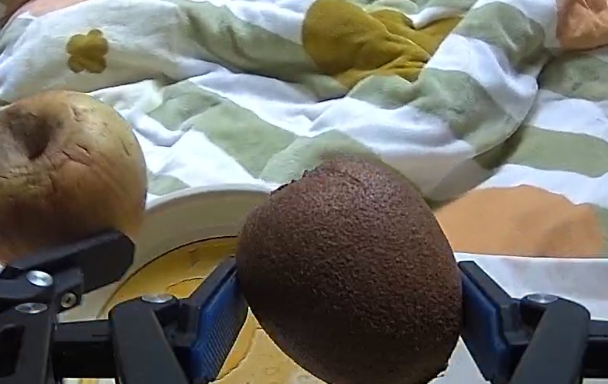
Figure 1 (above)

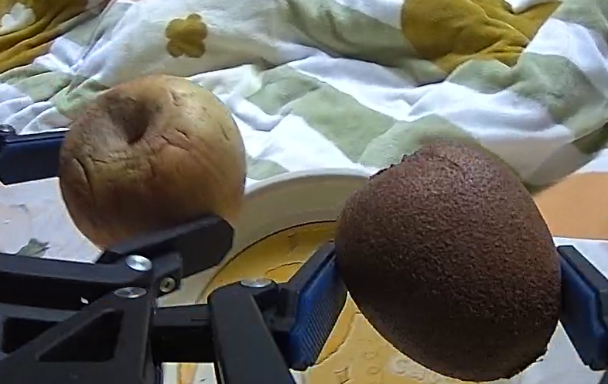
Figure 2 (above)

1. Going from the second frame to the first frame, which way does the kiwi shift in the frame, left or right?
Left.
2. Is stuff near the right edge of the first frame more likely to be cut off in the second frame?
Yes.
